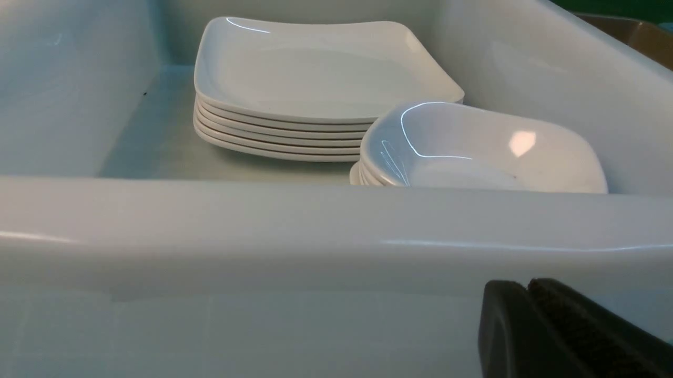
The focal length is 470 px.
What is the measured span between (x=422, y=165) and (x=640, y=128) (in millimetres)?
121

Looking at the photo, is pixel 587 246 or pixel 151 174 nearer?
pixel 587 246

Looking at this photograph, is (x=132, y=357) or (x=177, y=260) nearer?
(x=177, y=260)

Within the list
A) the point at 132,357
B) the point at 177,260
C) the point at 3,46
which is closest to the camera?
the point at 177,260

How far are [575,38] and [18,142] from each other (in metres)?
0.361

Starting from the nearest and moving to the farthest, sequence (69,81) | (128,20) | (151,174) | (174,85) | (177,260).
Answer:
(177,260), (69,81), (151,174), (128,20), (174,85)

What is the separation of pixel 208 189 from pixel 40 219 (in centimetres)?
4.3

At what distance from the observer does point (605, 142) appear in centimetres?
29.3

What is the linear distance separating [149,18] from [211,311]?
463 mm

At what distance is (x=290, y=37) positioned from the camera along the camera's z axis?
0.524 meters

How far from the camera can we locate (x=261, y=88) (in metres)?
0.416

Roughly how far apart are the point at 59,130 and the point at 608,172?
354mm

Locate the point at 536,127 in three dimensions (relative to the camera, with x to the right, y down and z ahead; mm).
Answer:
(123, -42, 297)

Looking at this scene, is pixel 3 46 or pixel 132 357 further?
pixel 3 46

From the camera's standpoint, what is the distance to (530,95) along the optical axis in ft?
1.231

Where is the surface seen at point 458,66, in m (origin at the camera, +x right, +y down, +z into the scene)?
(0.129, -0.137, 0.509)

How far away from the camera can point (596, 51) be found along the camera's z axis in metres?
0.309

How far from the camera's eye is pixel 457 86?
42.2 centimetres

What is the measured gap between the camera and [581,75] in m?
0.321

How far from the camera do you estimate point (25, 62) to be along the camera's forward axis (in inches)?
11.10

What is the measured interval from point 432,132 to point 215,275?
204mm

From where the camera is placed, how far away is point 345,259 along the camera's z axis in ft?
0.414

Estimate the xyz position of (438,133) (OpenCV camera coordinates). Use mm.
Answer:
(63, -39, 299)
